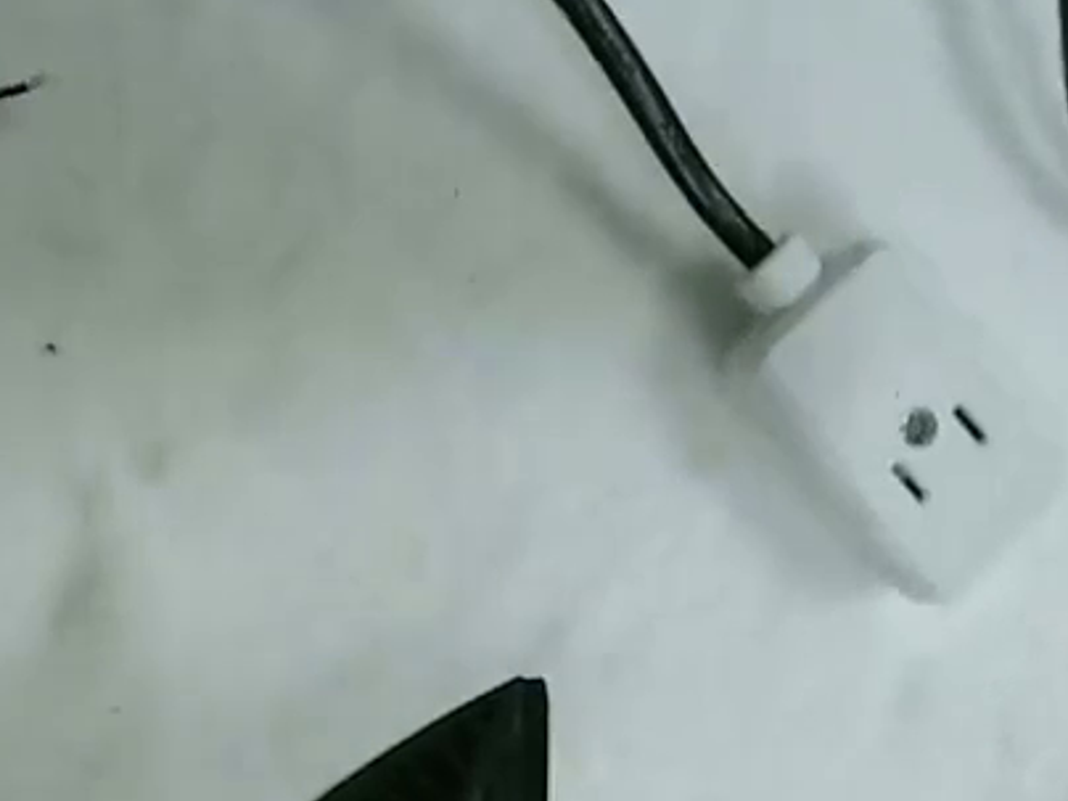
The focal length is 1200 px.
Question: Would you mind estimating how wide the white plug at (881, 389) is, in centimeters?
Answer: 3.1 centimeters

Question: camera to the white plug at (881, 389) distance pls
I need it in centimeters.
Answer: 17.0 centimeters

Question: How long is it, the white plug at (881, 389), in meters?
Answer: 0.054 meters

